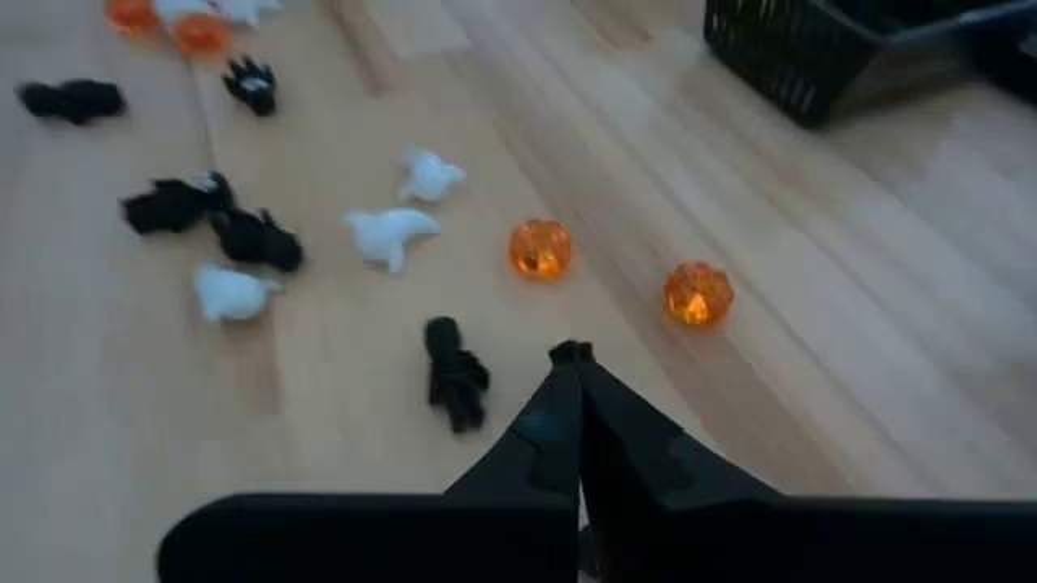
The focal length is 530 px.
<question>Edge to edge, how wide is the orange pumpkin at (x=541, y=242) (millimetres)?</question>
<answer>About 22 millimetres</answer>
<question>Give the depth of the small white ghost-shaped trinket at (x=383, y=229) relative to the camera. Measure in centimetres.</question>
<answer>About 18.4 centimetres</answer>
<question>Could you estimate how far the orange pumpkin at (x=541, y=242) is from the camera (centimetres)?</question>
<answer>About 18.6 centimetres</answer>
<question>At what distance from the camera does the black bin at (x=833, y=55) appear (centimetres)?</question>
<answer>About 21.9 centimetres</answer>
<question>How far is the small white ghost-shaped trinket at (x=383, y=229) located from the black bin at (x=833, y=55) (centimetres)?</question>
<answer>About 19.8 centimetres</answer>
